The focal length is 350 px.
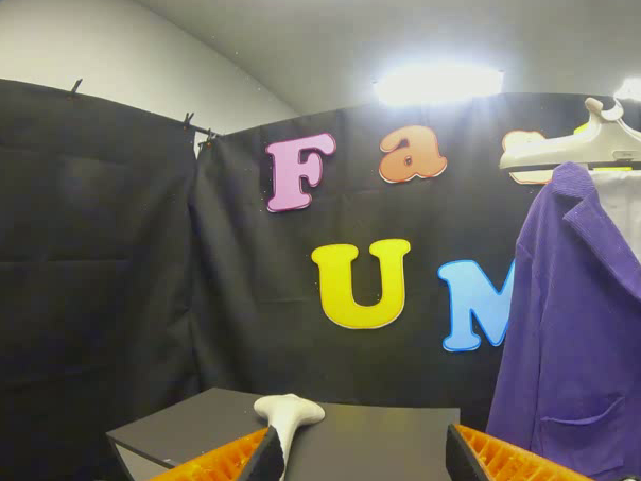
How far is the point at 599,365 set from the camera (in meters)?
0.314

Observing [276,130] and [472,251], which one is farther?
[276,130]

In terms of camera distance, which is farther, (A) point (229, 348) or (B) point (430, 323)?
(A) point (229, 348)

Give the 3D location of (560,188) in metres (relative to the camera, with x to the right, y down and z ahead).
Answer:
(0.329, -0.096, 0.399)

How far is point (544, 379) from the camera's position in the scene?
350mm

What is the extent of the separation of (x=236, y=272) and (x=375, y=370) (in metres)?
0.594

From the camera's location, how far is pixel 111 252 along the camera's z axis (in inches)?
39.00

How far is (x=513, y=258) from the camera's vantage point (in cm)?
90.5

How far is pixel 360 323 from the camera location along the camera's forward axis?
1.042 m

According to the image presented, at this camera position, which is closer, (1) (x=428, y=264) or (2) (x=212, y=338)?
(1) (x=428, y=264)

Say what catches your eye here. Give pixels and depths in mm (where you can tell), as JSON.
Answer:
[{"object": "black cloth wall", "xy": [24, 292]}, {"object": "pale hanger", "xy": [603, 147]}, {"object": "white garment", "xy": [635, 212], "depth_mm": 344}, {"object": "purple jacket", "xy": [613, 335], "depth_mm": 315}]

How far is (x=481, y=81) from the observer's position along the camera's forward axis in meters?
2.705

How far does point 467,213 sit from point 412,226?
0.181m

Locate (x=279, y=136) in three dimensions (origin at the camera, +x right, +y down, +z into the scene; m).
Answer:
(-0.170, -0.479, 1.333)

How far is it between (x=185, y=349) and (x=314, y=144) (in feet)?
3.156

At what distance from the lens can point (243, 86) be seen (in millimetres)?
2540

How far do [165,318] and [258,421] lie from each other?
28.18 inches

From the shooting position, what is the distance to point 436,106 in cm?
115.6
